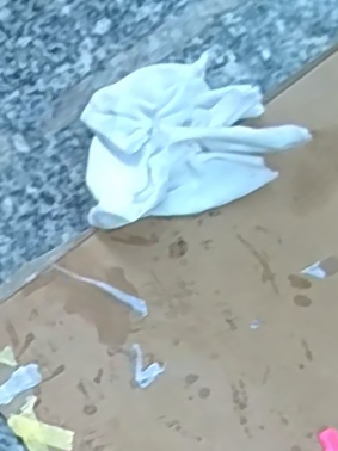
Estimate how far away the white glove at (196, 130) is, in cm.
30.3
